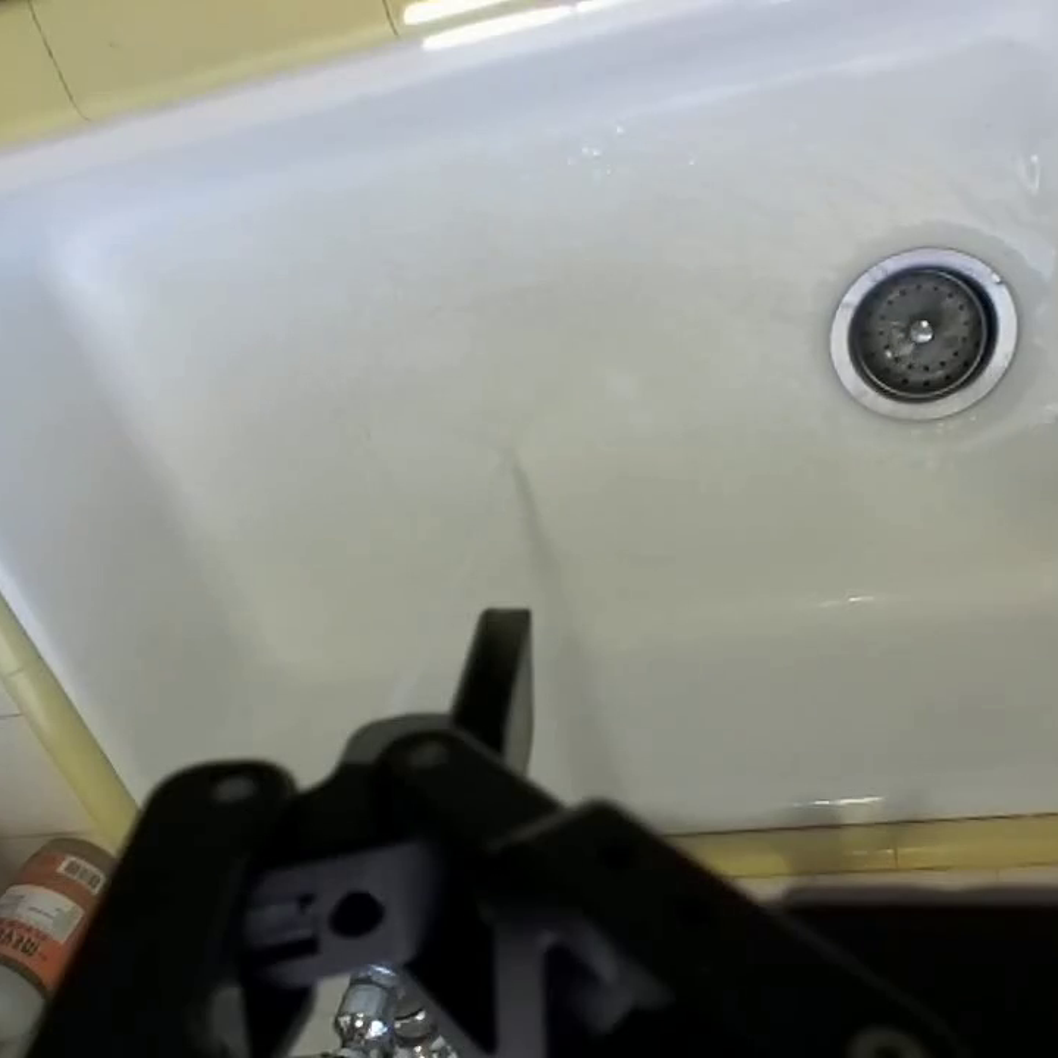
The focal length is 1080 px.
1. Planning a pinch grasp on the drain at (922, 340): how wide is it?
0.108 m
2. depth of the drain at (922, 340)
0.657 m
